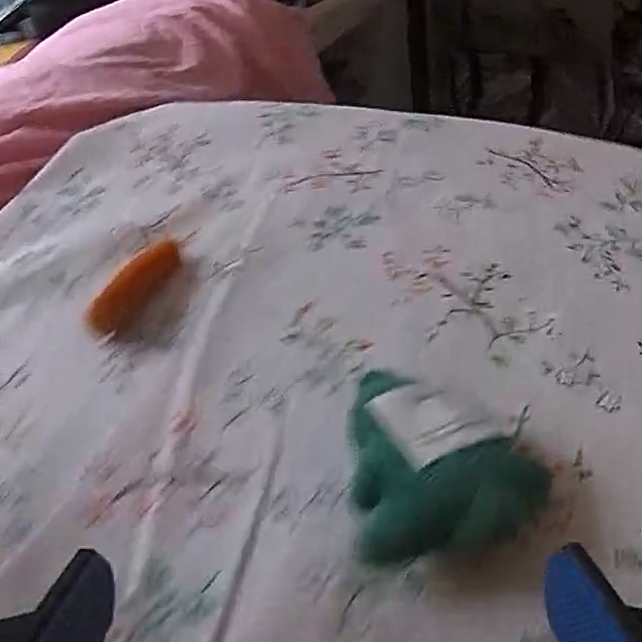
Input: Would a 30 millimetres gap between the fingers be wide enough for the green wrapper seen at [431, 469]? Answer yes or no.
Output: no
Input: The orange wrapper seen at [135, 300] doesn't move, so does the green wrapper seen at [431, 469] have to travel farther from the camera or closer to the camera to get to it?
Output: farther
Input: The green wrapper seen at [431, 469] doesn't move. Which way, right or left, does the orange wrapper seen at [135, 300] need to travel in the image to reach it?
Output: right
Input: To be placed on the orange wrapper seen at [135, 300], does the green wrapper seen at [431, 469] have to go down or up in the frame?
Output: up
